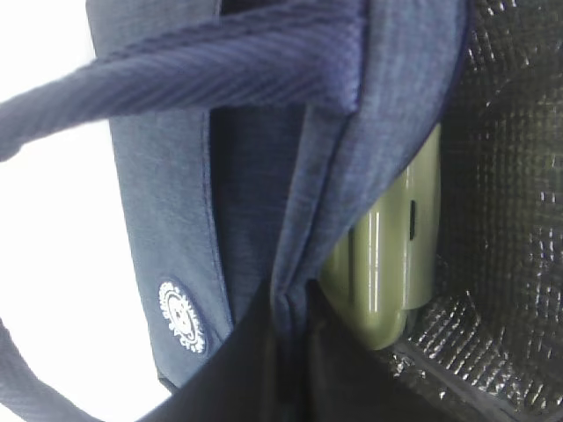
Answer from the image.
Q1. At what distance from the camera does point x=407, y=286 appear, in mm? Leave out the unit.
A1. 244

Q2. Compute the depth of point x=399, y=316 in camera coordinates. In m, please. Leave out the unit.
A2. 0.248

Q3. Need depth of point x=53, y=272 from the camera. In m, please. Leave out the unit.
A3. 0.260

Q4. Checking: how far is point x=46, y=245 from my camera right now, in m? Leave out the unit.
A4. 0.255

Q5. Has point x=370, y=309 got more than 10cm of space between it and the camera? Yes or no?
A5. yes

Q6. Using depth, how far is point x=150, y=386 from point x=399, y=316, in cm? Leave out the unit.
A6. 18.2

